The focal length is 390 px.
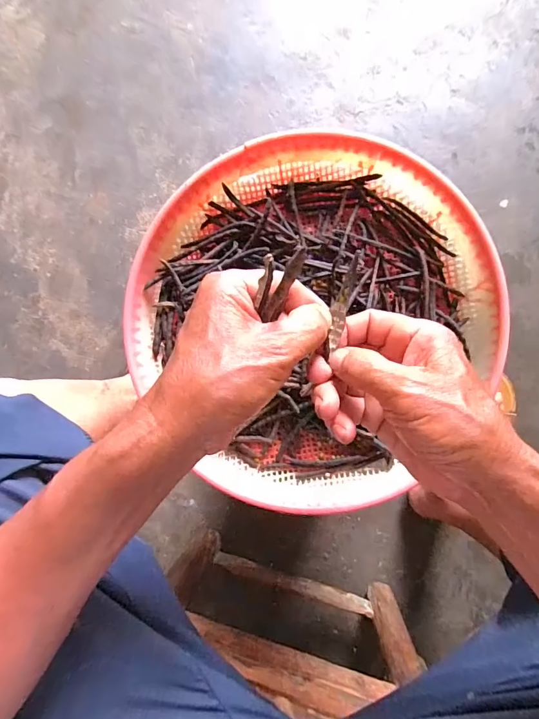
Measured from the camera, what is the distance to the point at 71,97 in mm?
726

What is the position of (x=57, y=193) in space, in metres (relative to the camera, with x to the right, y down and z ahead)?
(-0.393, -0.307, 0.713)

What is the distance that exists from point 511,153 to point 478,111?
3.57 inches

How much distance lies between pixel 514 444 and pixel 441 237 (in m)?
0.252

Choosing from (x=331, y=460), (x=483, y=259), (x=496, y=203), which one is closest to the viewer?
(x=483, y=259)

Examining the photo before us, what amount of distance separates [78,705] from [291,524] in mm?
469

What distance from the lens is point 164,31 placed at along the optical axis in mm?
705

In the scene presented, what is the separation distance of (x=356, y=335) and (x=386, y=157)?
0.205 meters

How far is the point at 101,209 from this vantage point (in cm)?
70.8

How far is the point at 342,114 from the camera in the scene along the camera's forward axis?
26.44 inches

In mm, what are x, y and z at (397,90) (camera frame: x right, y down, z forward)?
(221, -464, 667)

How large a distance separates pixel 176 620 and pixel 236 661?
0.561ft

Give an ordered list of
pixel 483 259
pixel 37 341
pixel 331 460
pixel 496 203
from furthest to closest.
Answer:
pixel 37 341
pixel 496 203
pixel 331 460
pixel 483 259

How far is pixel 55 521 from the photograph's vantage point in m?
0.186

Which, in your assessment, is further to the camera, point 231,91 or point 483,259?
point 231,91

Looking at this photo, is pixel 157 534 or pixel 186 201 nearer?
pixel 186 201

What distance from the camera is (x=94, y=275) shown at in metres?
0.715

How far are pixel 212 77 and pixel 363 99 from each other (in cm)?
27.5

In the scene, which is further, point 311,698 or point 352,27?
point 352,27

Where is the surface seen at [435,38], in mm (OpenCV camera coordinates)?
(284, -548, 659)

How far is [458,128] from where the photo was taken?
657 mm

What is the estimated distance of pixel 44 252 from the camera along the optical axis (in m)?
0.717

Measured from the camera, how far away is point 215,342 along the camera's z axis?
19.8 cm
